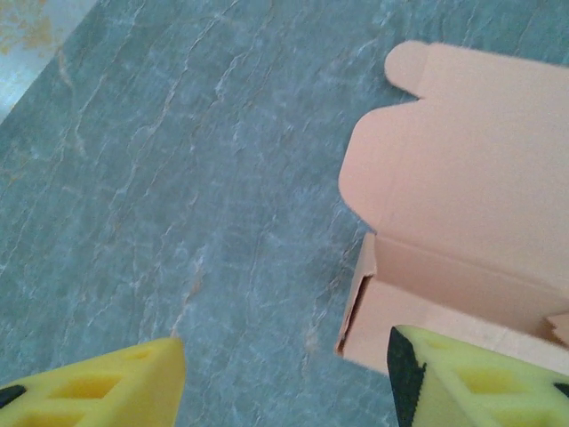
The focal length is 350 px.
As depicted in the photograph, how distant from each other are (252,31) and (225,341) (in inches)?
9.71

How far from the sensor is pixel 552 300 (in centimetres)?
22.1

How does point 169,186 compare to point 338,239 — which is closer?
point 338,239

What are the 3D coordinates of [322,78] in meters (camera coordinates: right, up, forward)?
(0.032, 0.103, 0.265)

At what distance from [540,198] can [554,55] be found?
0.096m

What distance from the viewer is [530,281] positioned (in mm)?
225

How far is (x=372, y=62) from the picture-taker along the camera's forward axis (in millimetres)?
258

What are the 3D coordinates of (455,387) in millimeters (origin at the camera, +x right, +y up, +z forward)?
(31, -30, 61)

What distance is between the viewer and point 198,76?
0.289 meters

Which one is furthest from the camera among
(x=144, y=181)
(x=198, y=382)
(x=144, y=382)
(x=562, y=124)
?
(x=144, y=181)

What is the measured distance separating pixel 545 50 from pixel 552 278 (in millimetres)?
152

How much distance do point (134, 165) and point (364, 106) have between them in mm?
195

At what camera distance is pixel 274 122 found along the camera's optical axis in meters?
0.272

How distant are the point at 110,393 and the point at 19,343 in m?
0.334

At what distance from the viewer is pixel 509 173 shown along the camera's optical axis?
23.1 cm

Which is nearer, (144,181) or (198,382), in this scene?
(198,382)

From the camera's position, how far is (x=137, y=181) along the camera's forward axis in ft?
0.972

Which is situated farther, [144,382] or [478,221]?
[478,221]

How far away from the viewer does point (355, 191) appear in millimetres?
254

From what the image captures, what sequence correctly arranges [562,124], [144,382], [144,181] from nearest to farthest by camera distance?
[144,382] → [562,124] → [144,181]

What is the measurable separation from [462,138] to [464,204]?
45 mm

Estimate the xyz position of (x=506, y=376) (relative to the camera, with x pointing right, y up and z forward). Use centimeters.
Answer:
(4.2, -3.0, 6.5)

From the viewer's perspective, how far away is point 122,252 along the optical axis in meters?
0.296
